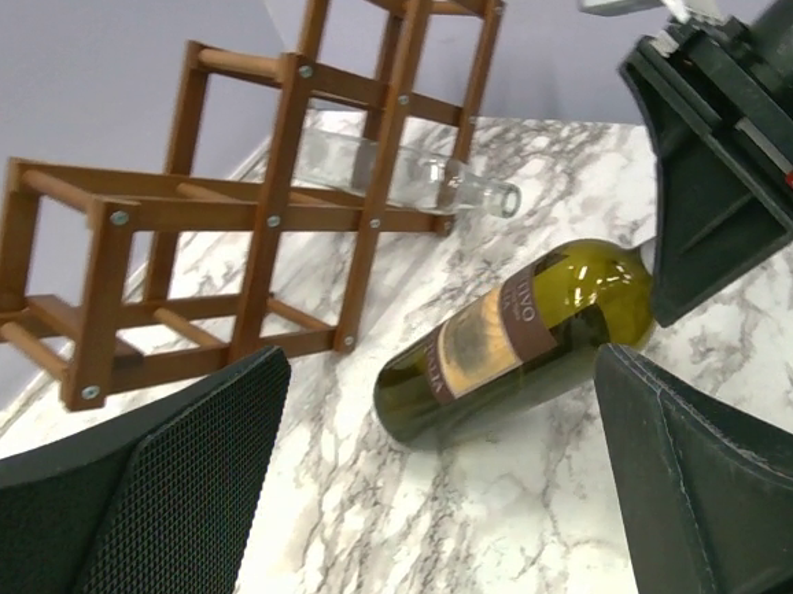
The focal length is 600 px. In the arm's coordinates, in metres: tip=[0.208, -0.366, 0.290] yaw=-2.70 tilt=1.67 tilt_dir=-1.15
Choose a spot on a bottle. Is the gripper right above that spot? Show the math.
Bottle: at (501, 358)
Spot straight below the gripper: below the image
Error right in the image: about -0.008 m
Error up in the image: about 0.114 m
Image right, in the arm's axes = (cos(yaw), sin(yaw)) = (cos(-2.70), sin(-2.70)) = (-0.904, -0.427)
Image up, in the arm's axes = (-sin(yaw), cos(yaw)) = (0.427, -0.904)
Move = error right * image right + error up * image up = -0.008 * (-0.904, -0.427) + 0.114 * (0.427, -0.904) = (0.056, -0.100) m
New position = tip + move = (0.208, -0.366) + (0.056, -0.100) = (0.264, -0.466) m
Length of the move = sqrt(0.056^2 + (-0.100)^2) = 0.115 m
Lined up (within 0.02 m)? 0.115 >= 0.02, so no
